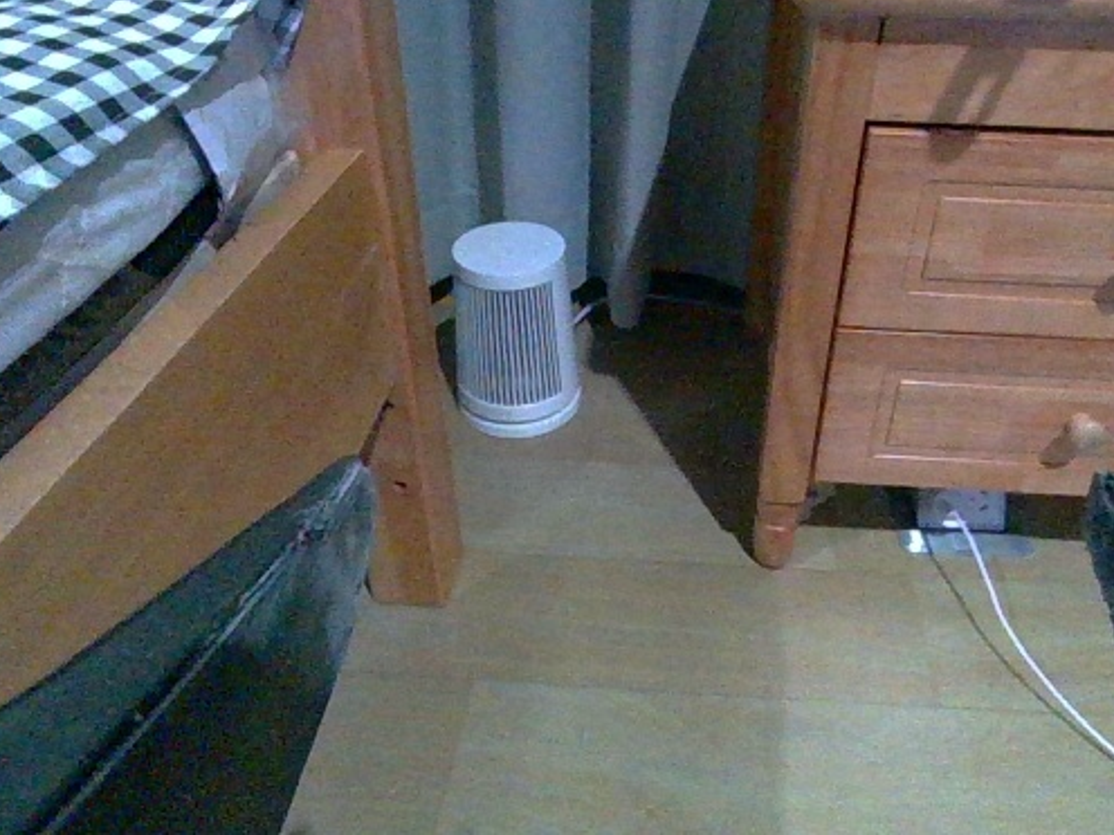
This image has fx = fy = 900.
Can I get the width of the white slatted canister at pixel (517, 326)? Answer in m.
0.114 metres or so.
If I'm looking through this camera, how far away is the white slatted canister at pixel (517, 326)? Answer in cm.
Depth: 85.4 centimetres.
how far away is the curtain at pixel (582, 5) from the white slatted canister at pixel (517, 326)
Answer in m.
About 0.304 metres, straight-line.
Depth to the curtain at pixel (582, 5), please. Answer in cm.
That's 82.3 centimetres.
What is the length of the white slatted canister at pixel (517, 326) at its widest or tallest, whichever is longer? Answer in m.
Probably 0.215 metres.
